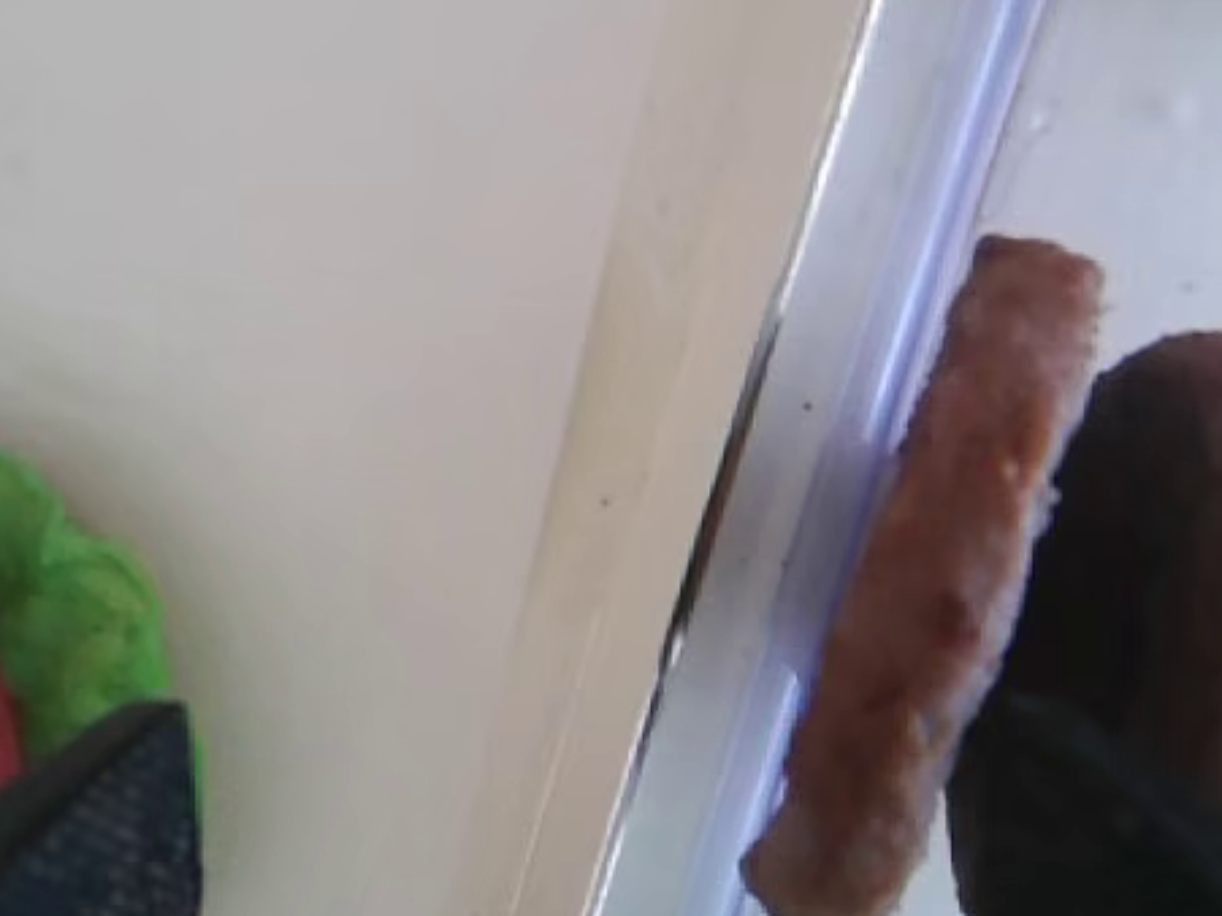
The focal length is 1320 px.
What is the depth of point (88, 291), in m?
0.214
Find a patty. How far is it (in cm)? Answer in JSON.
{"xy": [930, 605], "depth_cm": 13.0}
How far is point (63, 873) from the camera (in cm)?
9.5
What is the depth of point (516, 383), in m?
0.217
